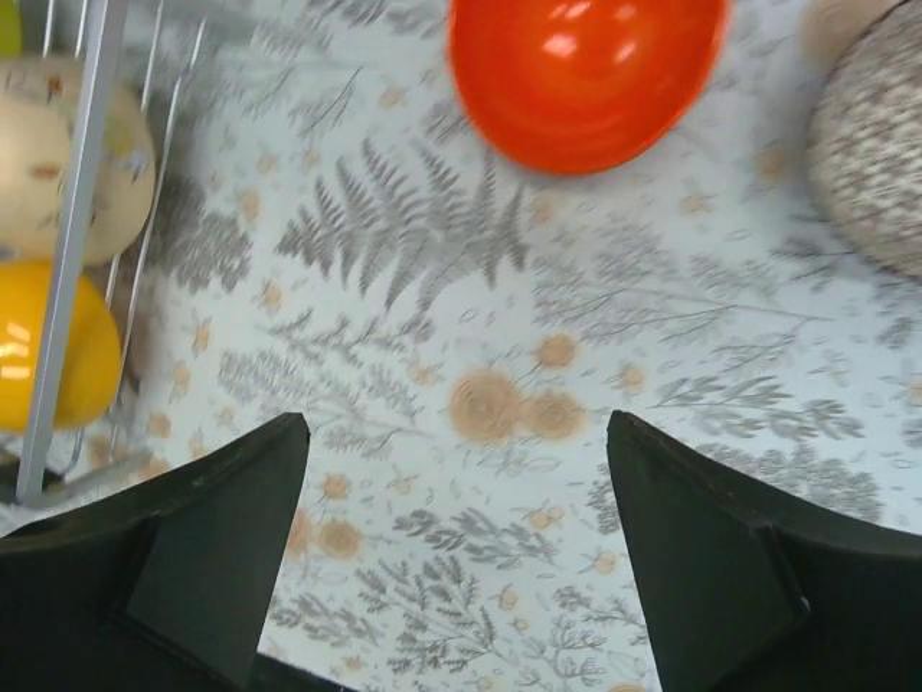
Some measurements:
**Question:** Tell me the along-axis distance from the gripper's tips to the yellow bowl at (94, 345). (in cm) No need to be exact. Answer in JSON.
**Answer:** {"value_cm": 13}

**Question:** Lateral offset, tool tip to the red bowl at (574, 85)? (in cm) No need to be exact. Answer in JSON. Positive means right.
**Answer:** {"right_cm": 6}

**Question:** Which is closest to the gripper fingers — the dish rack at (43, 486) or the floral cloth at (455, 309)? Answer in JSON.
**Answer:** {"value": "floral cloth"}

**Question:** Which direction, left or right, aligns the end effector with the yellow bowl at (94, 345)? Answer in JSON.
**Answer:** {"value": "left"}

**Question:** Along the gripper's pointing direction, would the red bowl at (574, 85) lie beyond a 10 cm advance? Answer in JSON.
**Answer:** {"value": true}

